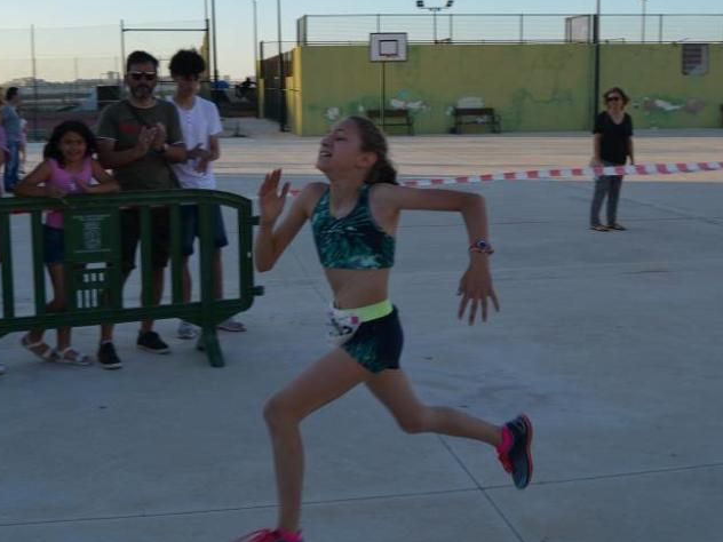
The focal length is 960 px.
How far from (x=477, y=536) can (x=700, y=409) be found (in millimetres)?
1868

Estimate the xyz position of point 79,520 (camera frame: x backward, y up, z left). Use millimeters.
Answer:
(-3696, -971, 1096)

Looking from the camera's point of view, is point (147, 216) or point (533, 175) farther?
point (533, 175)

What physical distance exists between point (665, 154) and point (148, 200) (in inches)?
697

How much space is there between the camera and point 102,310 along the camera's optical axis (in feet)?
18.2

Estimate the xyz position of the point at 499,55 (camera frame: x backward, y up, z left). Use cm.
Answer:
(-3345, 750, -478)

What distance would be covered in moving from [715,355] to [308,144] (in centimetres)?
2123

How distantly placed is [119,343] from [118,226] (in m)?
0.97

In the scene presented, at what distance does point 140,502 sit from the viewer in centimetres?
386

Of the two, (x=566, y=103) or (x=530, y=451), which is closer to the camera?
(x=530, y=451)

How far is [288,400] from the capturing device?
3263 mm

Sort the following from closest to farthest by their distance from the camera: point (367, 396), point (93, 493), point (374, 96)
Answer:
1. point (93, 493)
2. point (367, 396)
3. point (374, 96)

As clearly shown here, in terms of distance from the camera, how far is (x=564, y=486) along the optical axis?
4072mm

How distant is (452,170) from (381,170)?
14586 millimetres

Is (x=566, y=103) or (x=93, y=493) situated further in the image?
(x=566, y=103)

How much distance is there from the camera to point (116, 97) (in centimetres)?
2976

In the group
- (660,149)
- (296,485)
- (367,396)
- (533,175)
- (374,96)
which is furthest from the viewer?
(374,96)

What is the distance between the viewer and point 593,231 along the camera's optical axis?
33.9ft

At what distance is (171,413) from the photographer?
489 centimetres

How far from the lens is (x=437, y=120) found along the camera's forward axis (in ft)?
108

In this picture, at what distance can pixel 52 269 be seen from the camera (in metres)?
5.58

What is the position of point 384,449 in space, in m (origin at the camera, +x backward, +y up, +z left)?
(-4.42, -0.81, -0.10)

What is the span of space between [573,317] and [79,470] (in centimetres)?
382
